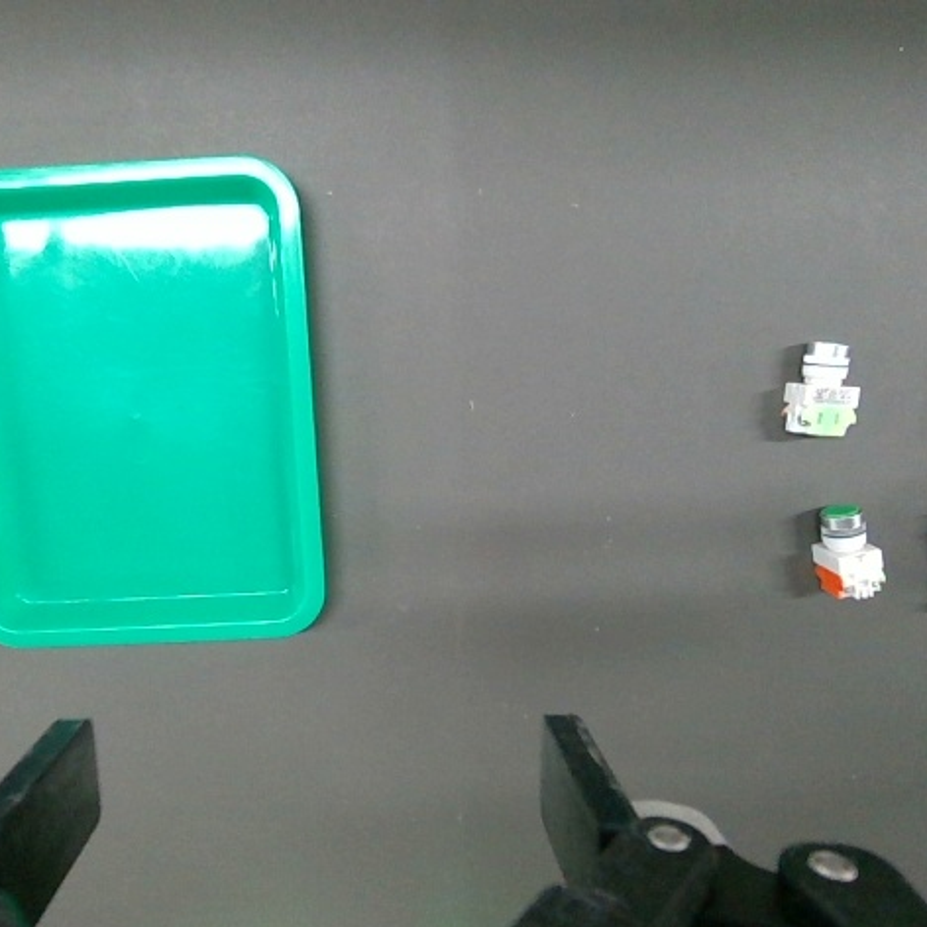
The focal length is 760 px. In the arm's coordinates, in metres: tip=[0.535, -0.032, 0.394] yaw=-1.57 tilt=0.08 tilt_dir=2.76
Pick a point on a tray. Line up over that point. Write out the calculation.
Tray: at (112, 313)
Going straight down, the gripper lands at: (371, 476)
Gap right in the image ~ -0.181 m
Gap up in the image ~ 0.121 m
Image right, in the arm's axes = (cos(yaw), sin(yaw)) = (cos(-1.57), sin(-1.57)) = (0.001, -1.000)
Image up, in the arm's axes = (-sin(yaw), cos(yaw)) = (1.000, 0.001)
Move = gap right * image right + gap up * image up = -0.181 * (0.001, -1.000) + 0.121 * (1.000, 0.001) = (0.121, 0.181) m
New position = tip + move = (0.535, -0.032) + (0.121, 0.181) = (0.656, 0.149) m
Distance to move = sqrt(0.121**2 + 0.181**2) = 0.218 m
Lined up before moving (within 0.02 m)? 0.218 >= 0.02, so no
